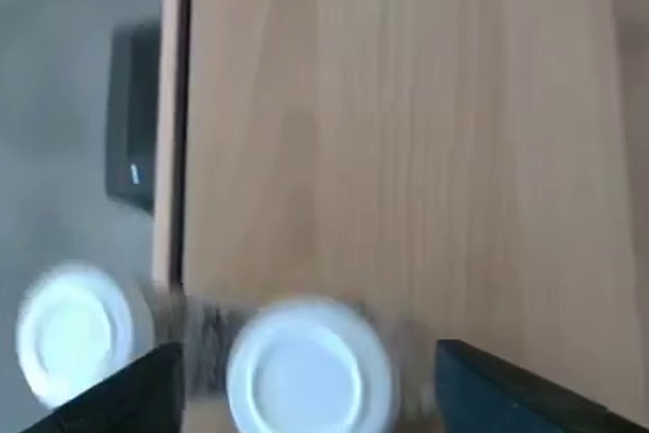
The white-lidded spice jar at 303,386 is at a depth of 14.8 cm.
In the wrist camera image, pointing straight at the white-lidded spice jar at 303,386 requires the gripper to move down.
